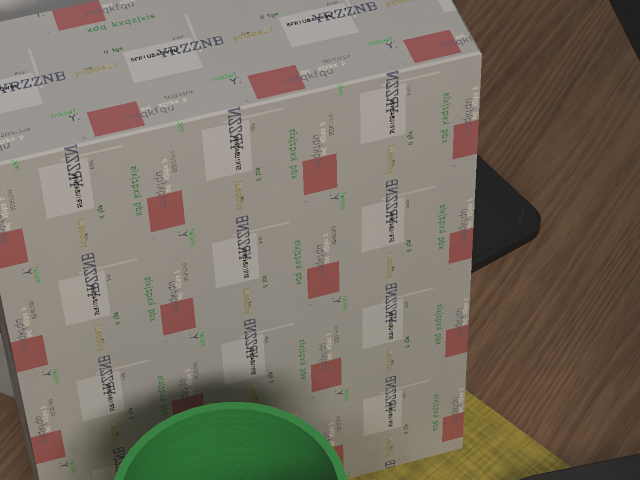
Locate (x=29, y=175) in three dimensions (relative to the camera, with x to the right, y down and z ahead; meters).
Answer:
(-0.089, -0.020, 0.615)

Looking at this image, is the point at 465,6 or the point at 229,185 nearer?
the point at 229,185

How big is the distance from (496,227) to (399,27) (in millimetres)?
230

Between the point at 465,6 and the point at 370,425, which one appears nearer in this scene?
the point at 370,425

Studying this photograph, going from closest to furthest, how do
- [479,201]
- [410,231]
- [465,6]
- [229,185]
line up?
1. [229,185]
2. [410,231]
3. [479,201]
4. [465,6]

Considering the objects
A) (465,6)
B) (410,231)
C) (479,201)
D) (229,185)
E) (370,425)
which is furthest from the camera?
(465,6)

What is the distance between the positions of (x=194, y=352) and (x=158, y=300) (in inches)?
1.30

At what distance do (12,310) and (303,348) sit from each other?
0.371 ft

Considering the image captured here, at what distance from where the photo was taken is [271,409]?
681mm

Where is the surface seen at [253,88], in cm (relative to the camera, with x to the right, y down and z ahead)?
(-2.1, -4.7, 62.8)

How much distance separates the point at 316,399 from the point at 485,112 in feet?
0.76

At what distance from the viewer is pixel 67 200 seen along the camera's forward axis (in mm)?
628

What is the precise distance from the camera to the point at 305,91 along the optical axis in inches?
24.68

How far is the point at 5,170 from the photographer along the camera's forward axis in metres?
0.61

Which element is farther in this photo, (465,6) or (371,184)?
(465,6)

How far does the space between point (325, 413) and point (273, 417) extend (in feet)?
0.23

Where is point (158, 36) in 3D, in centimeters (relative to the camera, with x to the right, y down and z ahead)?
(-5.2, -6.5, 64.6)

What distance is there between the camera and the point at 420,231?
69.0 cm

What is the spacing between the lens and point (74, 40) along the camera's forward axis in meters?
0.65

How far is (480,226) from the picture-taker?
33.96 inches

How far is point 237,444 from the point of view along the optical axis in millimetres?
696

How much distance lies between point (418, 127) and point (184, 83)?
0.08 meters

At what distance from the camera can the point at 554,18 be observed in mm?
966
